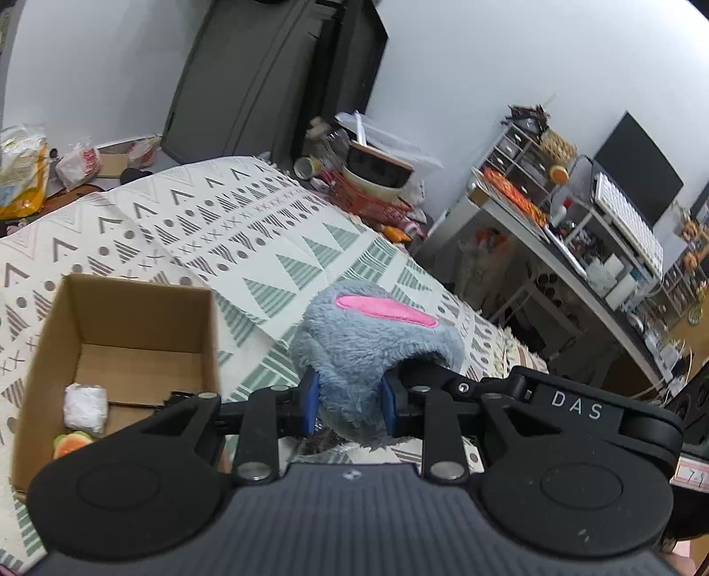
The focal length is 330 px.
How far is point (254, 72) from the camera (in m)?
1.065
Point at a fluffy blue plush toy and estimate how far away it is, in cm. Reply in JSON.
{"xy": [355, 332], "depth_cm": 14.3}
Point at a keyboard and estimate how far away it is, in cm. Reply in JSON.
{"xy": [611, 200], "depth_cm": 65.9}
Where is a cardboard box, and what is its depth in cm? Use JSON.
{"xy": [144, 340], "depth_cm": 28.4}
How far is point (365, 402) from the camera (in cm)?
13.1
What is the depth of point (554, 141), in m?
0.729
